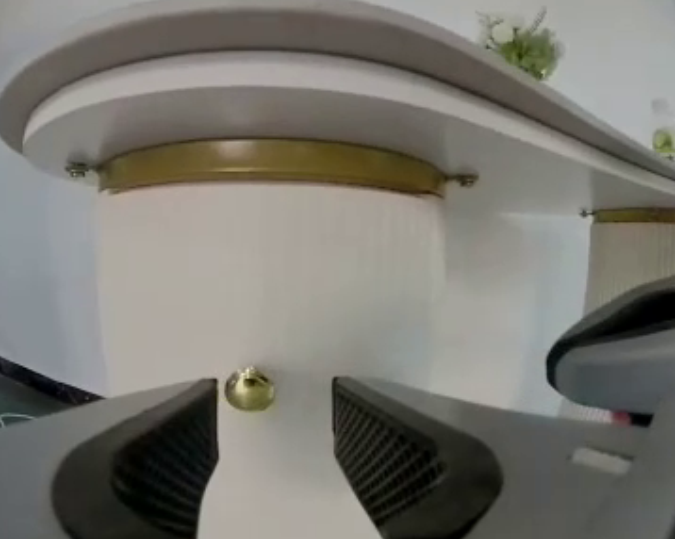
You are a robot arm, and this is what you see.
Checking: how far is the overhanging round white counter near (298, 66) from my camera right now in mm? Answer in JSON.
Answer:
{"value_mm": 94}
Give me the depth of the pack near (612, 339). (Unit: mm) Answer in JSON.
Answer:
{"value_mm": null}
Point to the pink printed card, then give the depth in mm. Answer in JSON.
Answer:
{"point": null, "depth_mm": null}
